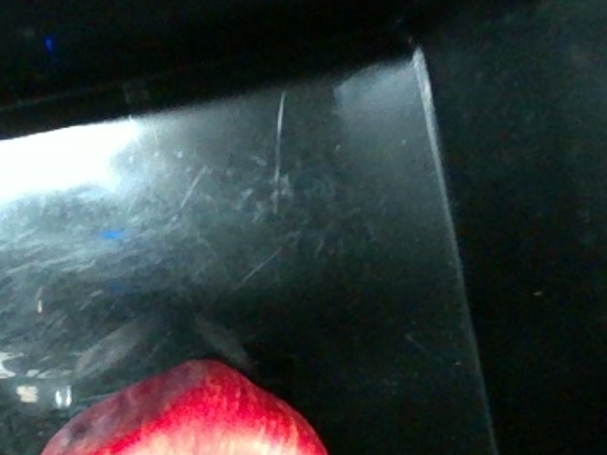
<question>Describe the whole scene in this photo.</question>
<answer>A rounded red object with darker patches, which looks like a piece of fruit, is partly visible at the bottom edge. It is on or above a dark, glossy, scratched surface with a bright reflection at the left. The area beyond the surface's edges is nearly black.</answer>
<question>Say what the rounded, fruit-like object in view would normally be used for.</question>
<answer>If it is a real fruit, as it appears to be, it would normally be eaten.</answer>
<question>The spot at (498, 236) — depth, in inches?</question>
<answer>7.2</answer>
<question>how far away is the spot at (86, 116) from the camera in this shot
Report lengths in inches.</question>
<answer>6.8</answer>
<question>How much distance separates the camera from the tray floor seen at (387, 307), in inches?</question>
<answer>7.8</answer>
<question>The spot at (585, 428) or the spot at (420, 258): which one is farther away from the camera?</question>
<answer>spot at (420, 258)</answer>
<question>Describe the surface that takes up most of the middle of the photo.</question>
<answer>It is a dark, shiny, flat surface covered in scratches and scuffs.</answer>
